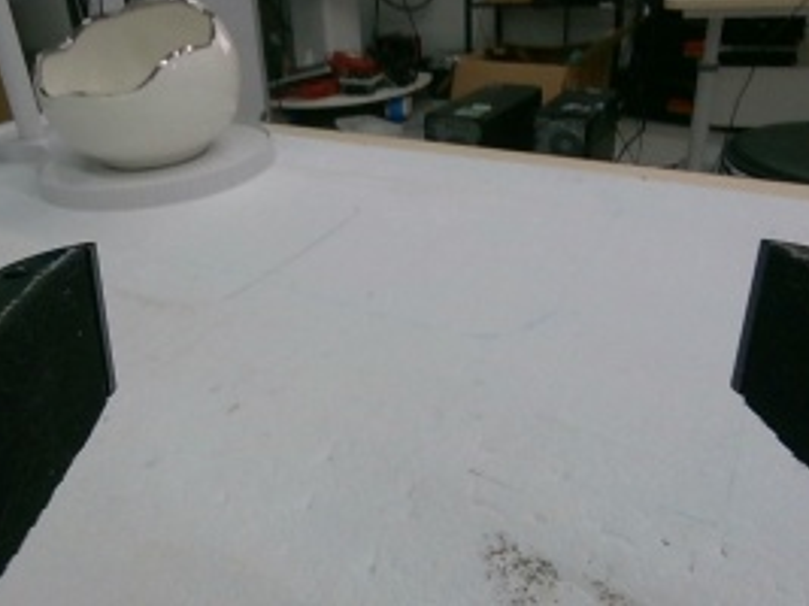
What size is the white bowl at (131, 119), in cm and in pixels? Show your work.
Physical size ≈ 12.3 cm
Opposite edges: (53, 126), (232, 49)
Size in the image = √((232 - 53)² + (126 - 49)²) = 195 px
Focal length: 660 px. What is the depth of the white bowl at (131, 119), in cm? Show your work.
Depth = focal length · physical size / size in the image = 660 · 12.3 / 195 = 41.6 cm
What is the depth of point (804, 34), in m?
1.946
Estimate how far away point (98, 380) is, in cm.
8.9
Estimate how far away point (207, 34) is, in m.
0.445
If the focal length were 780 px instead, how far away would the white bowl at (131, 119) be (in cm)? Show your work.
Depth = focal length · physical size / size in the image = 780 · 12.3 / 195 = 49.2 cm
